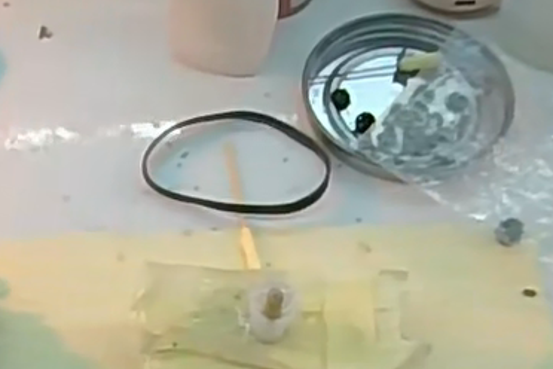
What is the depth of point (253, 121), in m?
0.340
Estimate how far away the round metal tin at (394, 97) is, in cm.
35.1
